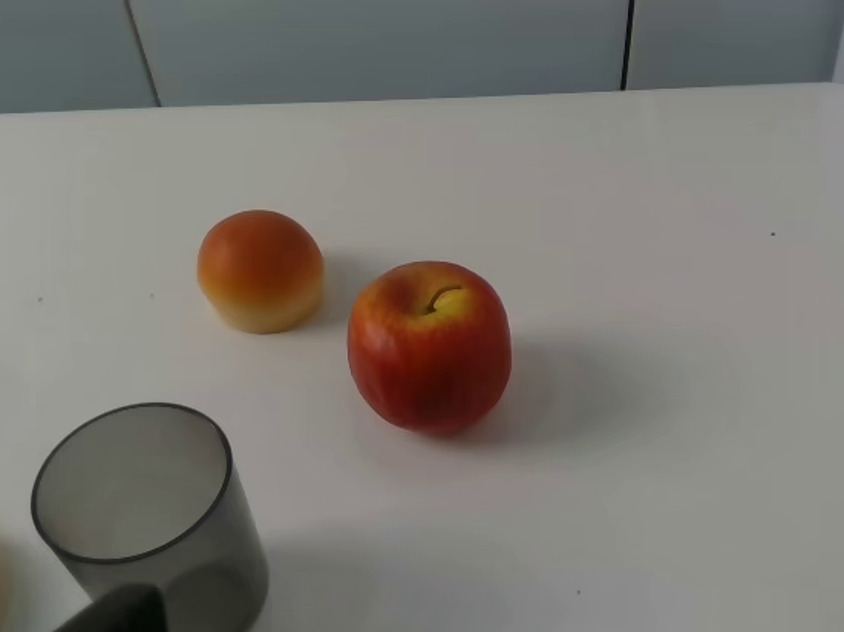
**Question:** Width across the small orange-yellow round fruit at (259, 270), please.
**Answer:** Approx. 7 centimeters

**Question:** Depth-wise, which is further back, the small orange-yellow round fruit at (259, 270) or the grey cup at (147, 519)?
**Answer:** The small orange-yellow round fruit

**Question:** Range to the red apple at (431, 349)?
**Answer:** Approx. 41 centimeters

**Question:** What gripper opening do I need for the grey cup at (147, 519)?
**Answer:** Approx. 7 centimeters

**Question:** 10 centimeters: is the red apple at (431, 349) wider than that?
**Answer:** No

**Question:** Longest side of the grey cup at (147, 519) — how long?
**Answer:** Approx. 11 centimeters

